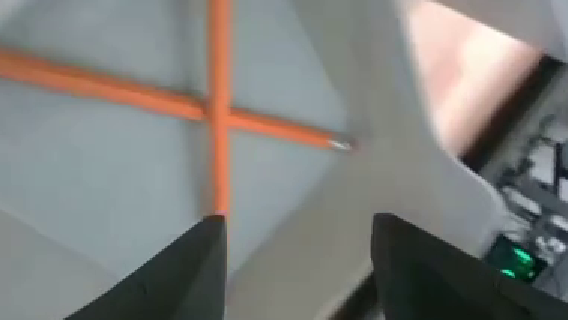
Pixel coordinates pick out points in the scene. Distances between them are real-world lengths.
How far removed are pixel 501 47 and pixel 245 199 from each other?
0.20 m

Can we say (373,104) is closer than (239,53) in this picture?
No

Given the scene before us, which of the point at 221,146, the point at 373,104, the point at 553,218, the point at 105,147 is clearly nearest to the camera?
the point at 105,147

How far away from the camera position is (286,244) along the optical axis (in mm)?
236

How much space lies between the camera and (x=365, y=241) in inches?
8.63

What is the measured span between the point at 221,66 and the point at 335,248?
100 millimetres

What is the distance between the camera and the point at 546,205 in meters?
2.94

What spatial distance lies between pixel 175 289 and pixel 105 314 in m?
0.01

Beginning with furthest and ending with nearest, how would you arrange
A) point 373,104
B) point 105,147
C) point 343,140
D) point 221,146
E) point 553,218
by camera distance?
point 553,218 > point 343,140 > point 373,104 > point 221,146 > point 105,147

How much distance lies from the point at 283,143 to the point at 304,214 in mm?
40

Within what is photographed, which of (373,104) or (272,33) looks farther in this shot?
(373,104)

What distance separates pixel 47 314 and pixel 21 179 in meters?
0.04

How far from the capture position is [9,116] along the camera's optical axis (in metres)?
0.14

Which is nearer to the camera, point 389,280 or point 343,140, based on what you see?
point 389,280

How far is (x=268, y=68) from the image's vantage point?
0.19 meters

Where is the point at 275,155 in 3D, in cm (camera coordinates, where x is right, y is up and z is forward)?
(-0.4, 0.2, 21.9)

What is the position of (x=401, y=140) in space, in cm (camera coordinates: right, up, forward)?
(5.1, 0.9, 21.5)

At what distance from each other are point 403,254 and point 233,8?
0.11 meters

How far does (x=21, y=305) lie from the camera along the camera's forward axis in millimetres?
150

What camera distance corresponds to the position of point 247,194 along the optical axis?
22.0 cm

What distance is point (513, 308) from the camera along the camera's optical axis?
0.217 ft

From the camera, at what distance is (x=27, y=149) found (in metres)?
0.15

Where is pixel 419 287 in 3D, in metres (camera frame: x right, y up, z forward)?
(0.023, -0.021, 0.084)
